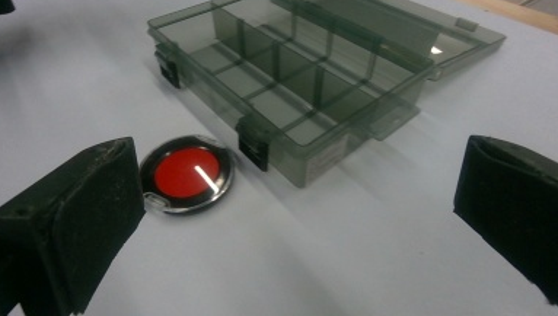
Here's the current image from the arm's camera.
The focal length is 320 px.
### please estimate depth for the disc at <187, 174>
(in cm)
~20.1 centimeters

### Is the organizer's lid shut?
No, it's open.

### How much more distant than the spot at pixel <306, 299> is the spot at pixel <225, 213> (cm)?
~3.3 centimeters

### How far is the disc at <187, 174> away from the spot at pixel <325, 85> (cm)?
~11.4 centimeters

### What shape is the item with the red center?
Round and flat.

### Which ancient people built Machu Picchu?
The Inca built Machu Picchu in the 15th century.

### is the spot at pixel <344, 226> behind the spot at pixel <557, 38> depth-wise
no

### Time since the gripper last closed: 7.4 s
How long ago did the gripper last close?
The gripper last closed 7.4 seconds ago.

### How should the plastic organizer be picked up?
Hold it by the sides of its base and keep it level, since the lid is open.

